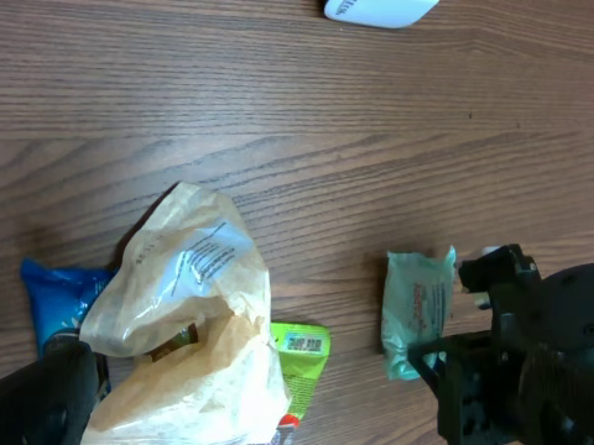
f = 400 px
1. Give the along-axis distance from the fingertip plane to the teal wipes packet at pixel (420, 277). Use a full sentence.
Ignoring sideways offset, the teal wipes packet at pixel (420, 277) is ahead of the fingertips along the gripper's axis by 9.0 in.
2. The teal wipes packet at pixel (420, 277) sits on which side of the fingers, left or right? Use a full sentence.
To center on the teal wipes packet at pixel (420, 277), the arm must translate right.
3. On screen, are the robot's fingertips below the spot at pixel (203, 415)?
No.
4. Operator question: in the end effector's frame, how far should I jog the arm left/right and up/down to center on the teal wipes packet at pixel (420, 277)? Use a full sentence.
In the gripper's frame, pointing the fingers straight at the teal wipes packet at pixel (420, 277) calls for a shift of 4.1 in right and 5.0 in down.
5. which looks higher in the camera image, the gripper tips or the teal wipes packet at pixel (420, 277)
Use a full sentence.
The teal wipes packet at pixel (420, 277) is higher in the camera image.
